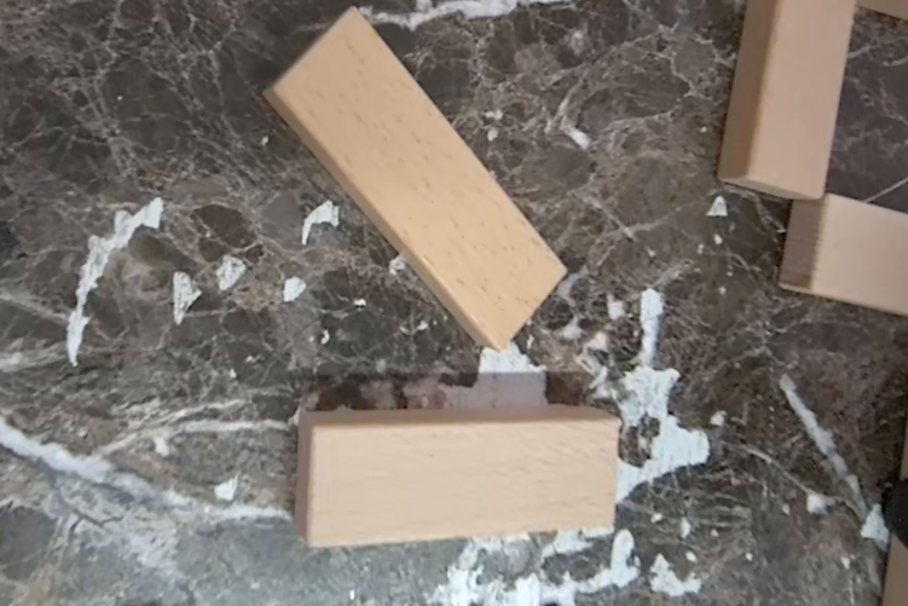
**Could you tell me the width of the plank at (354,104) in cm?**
Around 3.1 centimetres across.

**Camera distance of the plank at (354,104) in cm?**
Close to 20.6 centimetres.

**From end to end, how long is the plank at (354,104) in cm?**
Roughly 8.9 centimetres.

